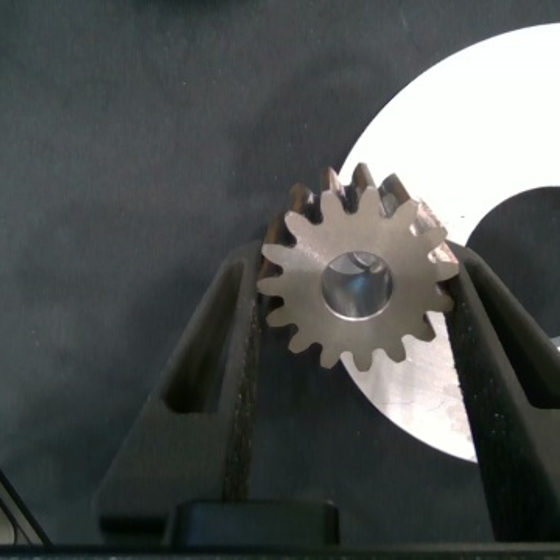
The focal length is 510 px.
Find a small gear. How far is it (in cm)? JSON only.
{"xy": [355, 248], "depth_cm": 10.1}
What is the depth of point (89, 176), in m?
0.166
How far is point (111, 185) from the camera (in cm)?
16.6
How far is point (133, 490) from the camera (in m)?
0.066
